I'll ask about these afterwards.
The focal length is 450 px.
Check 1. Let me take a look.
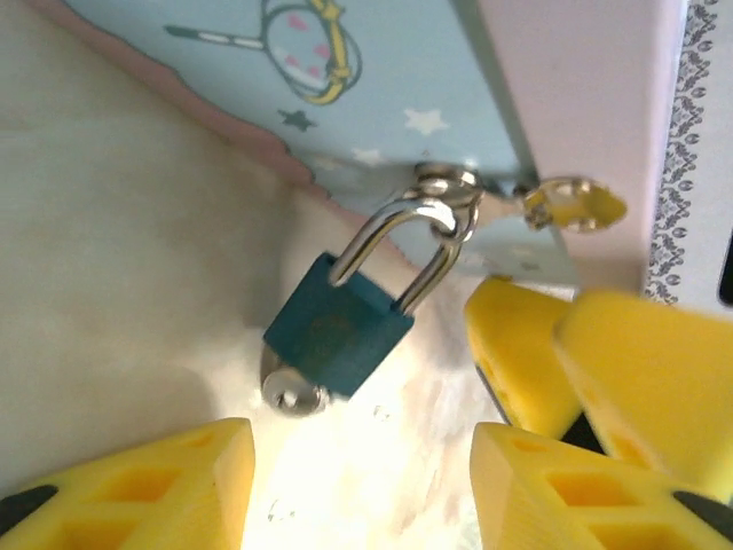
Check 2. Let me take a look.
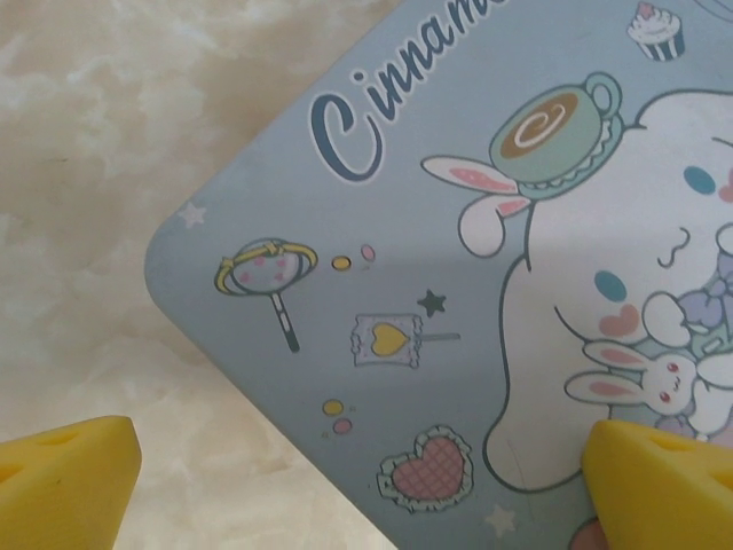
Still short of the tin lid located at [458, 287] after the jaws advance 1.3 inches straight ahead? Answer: no
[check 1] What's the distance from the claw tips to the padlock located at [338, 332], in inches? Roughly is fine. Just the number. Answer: 1
